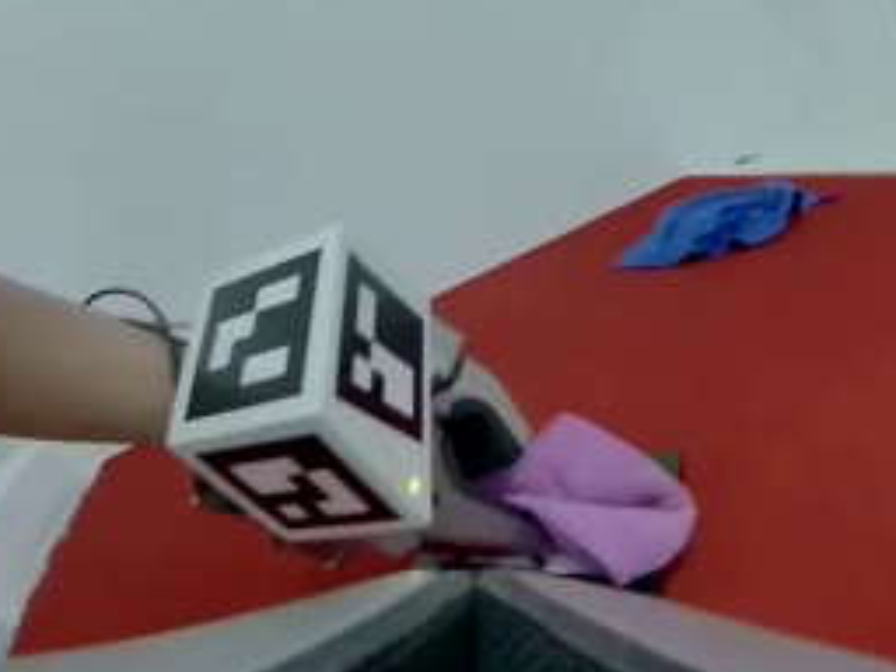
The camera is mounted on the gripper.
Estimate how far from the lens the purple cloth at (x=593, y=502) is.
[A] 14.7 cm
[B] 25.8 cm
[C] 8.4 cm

B

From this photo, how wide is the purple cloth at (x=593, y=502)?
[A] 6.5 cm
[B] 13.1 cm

A

